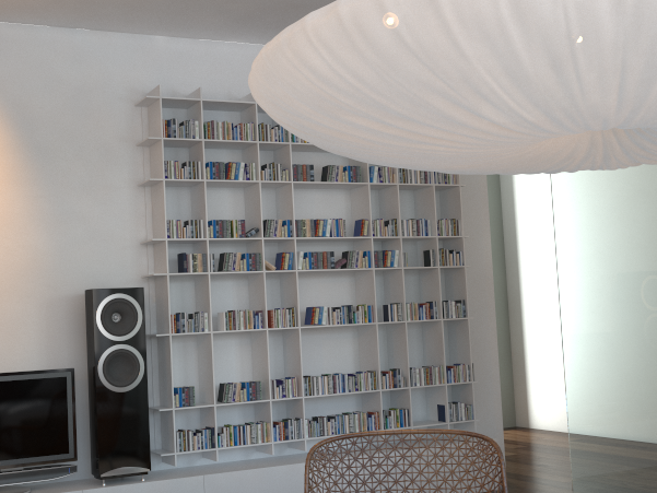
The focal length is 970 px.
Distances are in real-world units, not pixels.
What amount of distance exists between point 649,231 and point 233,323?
8.47 ft

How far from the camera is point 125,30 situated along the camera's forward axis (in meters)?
5.39

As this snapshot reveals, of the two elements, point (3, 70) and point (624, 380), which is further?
point (3, 70)

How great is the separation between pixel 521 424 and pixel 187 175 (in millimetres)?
5103

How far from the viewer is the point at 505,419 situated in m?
9.22

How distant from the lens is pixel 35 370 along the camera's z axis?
5.04m

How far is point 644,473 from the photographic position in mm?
3504

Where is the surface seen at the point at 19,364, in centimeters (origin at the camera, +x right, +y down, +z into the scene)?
(-162, 62, 501)

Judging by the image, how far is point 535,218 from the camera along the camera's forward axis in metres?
9.00

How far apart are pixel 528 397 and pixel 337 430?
3951 millimetres

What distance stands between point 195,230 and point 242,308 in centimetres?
59

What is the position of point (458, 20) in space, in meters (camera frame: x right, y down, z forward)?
(0.20, -0.34, 1.48)

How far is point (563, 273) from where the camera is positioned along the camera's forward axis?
3860 millimetres

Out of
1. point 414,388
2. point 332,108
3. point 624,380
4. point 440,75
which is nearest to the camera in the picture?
point 440,75

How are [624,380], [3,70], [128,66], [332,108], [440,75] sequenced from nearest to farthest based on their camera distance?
1. [440,75]
2. [332,108]
3. [624,380]
4. [3,70]
5. [128,66]

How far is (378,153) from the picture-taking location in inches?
82.3

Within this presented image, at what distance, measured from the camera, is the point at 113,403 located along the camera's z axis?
4.90 metres

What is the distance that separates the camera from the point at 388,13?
1524 mm

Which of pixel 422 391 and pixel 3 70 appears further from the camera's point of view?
pixel 422 391

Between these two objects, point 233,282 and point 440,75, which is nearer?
point 440,75

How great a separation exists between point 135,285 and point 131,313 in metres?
0.37

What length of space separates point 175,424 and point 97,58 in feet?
6.87

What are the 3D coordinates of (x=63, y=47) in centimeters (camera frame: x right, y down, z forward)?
(-146, -110, 527)
